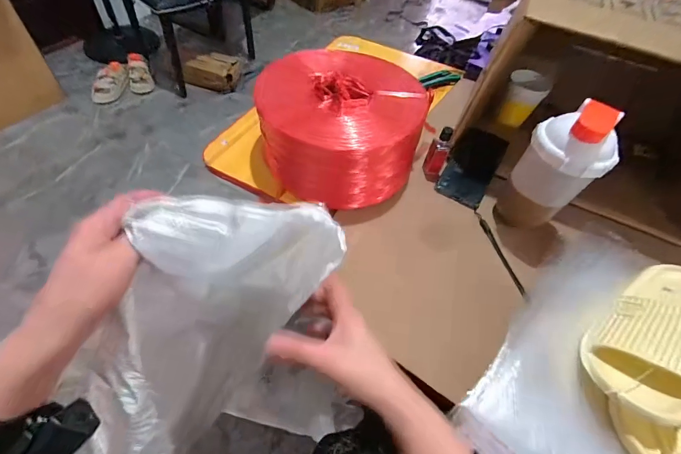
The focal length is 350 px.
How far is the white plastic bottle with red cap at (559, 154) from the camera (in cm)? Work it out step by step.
Edge pixels: (495, 215), (622, 111)
Physical size ≈ 22.4 cm
Apparent size = √((622 − 495)² + (215 − 111)²) = 164 px
Distance = focal length × physical size / apparent size = 350 × 22.4 / 164 = 47.8 cm
